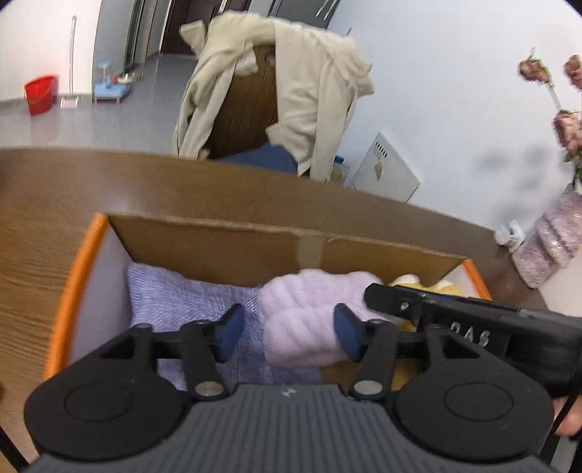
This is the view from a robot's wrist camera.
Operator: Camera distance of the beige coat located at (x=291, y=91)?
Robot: Depth: 27.6 in.
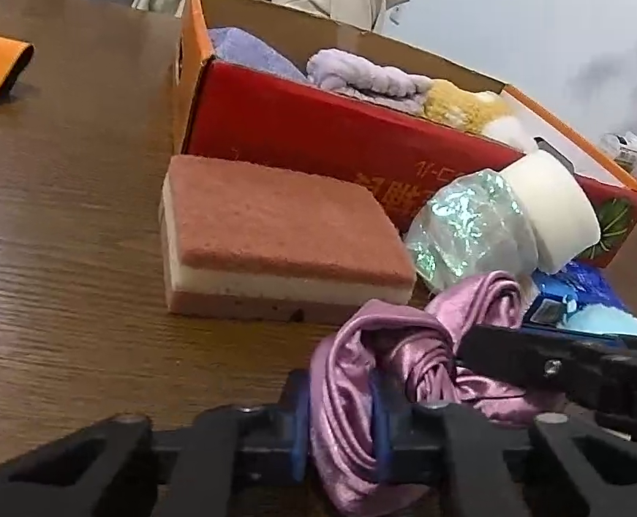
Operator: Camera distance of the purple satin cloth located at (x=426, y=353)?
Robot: Depth: 6.0 in.
